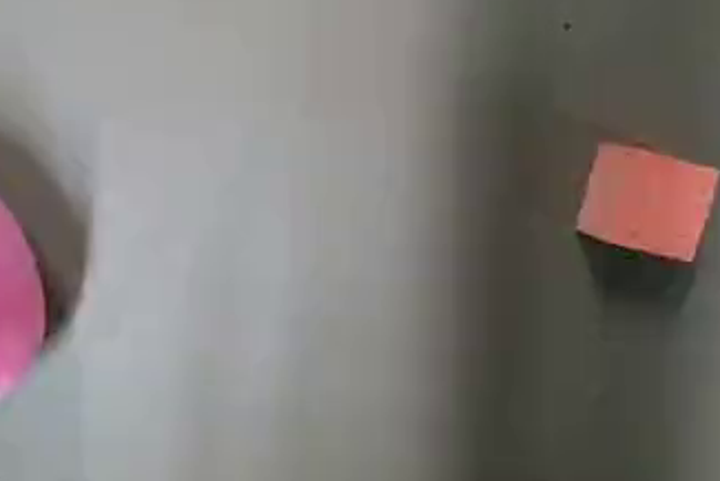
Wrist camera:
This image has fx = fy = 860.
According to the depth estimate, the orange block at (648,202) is 54.8 centimeters from the camera.
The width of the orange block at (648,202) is 7.8 centimeters.
